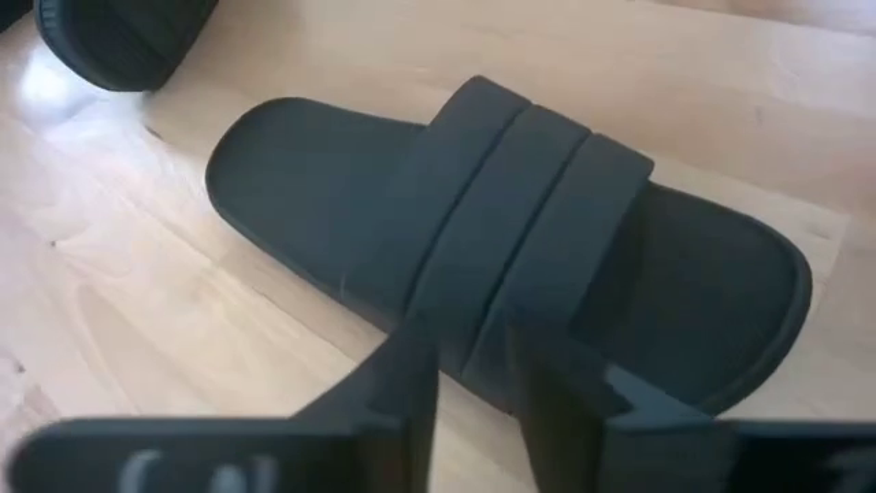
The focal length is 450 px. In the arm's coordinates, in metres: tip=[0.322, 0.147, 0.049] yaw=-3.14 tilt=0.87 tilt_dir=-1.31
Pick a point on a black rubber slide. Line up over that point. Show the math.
Black rubber slide: at (479, 223)
Spot straight below the gripper: (495, 341)
Error right in the picture: about -0.001 m
Error up in the picture: about 0.033 m
Picture right, in the arm's axes = (cos(yaw), sin(yaw)) = (cos(-3.14), sin(-3.14)) = (-1.000, -0.002)
Picture up, in the arm's axes = (-sin(yaw), cos(yaw)) = (0.002, -1.000)
Move = error right * picture right + error up * picture up = -0.001 * (-1.000, -0.002) + 0.033 * (0.002, -1.000) = (0.001, -0.033) m
Goal = tip + move = (0.322, 0.147) + (0.001, -0.033) = (0.323, 0.114) m
Distance to move = sqrt(0.001^2 + (-0.033)^2) = 0.033 m
Lined up before moving (within 0.02 m)? 0.033 >= 0.02, so no
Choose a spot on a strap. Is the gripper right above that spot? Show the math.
Strap: at (552, 273)
Spot straight below the gripper: (495, 341)
Error right in the picture: about 0.018 m
Error up in the picture: about 0.018 m
Picture right, in the arm's axes = (cos(yaw), sin(yaw)) = (cos(-3.14), sin(-3.14)) = (-1.000, -0.002)
Picture up, in the arm's axes = (-sin(yaw), cos(yaw)) = (0.002, -1.000)
Move = error right * picture right + error up * picture up = 0.018 * (-1.000, -0.002) + 0.018 * (0.002, -1.000) = (-0.018, -0.018) m
Goal = tip + move = (0.322, 0.147) + (-0.018, -0.018) = (0.304, 0.129) m
Distance to move = sqrt((-0.018)^2 + (-0.018)^2) = 0.025 m
Lined up (within 0.02 m)? 0.025 >= 0.02, so no
